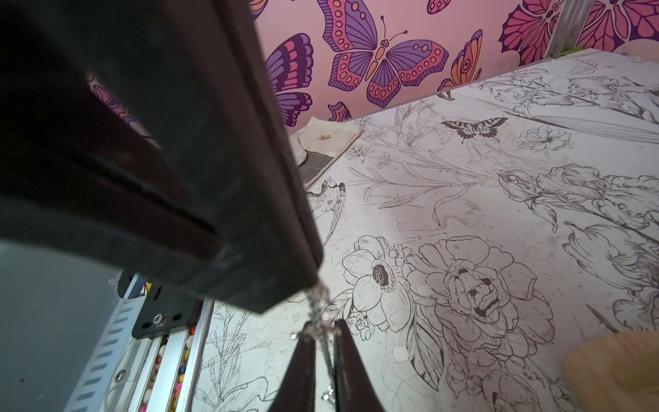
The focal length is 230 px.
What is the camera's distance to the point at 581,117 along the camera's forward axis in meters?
0.325

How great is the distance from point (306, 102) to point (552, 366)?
52.9cm

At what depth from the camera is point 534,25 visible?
497 millimetres

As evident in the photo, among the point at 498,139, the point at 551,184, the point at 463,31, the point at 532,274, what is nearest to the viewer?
the point at 532,274

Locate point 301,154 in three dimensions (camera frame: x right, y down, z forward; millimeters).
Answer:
(-40, -80, 420)

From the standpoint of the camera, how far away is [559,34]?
1.638 ft

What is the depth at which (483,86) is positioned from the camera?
44.6 centimetres

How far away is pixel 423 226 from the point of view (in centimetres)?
26.5

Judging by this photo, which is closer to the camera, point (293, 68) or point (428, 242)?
point (428, 242)

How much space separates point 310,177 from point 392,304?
8.52 inches

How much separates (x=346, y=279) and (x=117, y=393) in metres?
0.234

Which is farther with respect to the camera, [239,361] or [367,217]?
[367,217]

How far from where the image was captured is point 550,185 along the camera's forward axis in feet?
0.860

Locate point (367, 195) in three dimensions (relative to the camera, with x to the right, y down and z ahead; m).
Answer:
(0.061, -0.009, 0.321)

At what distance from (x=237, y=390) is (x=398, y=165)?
31.2 centimetres

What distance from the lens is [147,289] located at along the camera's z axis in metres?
0.289

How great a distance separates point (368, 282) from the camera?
0.234 meters

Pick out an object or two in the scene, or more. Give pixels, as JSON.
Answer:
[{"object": "necklace", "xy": [318, 303]}]
